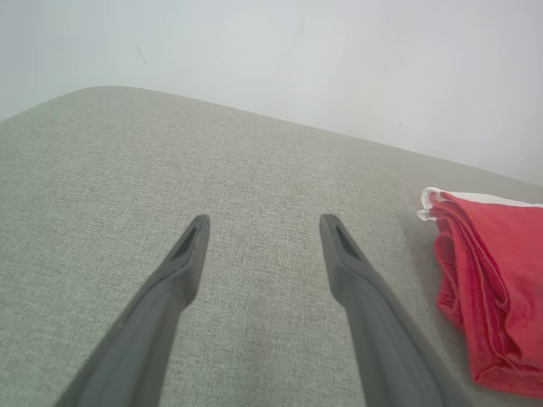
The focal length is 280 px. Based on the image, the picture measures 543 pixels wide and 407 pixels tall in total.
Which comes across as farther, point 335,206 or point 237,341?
point 335,206

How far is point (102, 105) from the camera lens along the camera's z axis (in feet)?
1.20

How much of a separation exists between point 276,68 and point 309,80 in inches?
2.97

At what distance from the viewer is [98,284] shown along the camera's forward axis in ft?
0.54

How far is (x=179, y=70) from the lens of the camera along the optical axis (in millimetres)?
601

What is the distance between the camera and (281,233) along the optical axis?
8.93 inches

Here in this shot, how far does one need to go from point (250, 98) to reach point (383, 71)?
291mm

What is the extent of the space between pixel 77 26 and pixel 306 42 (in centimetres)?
48.4

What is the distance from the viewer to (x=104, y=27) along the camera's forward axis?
558mm

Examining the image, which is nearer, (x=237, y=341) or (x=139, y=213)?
(x=237, y=341)

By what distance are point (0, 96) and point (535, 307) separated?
1.03 meters

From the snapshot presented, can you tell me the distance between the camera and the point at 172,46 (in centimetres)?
57.6

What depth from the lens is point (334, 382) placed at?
0.16 meters

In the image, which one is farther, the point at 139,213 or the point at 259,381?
the point at 139,213

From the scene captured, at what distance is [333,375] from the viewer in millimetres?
159

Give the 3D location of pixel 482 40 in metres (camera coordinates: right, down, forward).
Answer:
(0.421, -0.325, 0.549)

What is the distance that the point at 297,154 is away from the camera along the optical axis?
0.34 m

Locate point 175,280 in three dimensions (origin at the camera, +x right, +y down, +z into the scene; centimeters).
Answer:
(-2.7, 2.2, 7.6)

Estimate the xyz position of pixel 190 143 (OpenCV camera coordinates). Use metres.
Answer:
(-0.093, -0.068, 0.310)

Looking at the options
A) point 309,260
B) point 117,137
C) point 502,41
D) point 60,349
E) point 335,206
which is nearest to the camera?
point 60,349

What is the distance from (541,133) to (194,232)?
0.87 metres

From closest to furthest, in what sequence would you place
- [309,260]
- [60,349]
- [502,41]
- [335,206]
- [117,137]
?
[60,349] → [309,260] → [335,206] → [117,137] → [502,41]

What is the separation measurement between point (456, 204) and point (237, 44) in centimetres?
52.9
